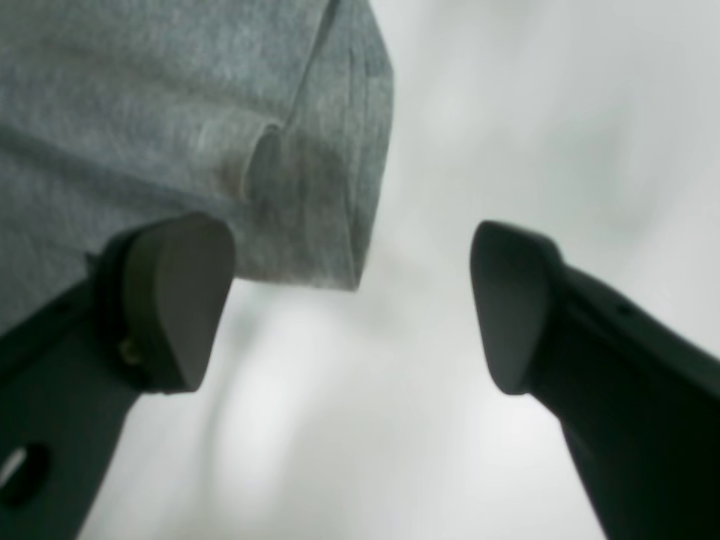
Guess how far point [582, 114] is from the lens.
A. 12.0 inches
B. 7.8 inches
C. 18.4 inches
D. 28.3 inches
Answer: B
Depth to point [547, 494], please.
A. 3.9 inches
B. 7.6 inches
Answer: B
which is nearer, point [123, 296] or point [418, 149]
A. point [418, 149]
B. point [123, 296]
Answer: B
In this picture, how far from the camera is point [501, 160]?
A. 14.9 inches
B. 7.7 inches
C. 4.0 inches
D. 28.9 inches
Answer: B
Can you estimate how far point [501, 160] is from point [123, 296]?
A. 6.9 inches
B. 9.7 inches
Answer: A
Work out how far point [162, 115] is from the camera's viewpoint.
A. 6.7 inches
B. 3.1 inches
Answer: A
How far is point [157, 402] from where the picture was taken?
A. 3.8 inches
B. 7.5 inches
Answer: B
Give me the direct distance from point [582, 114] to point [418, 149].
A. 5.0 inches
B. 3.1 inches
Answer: B
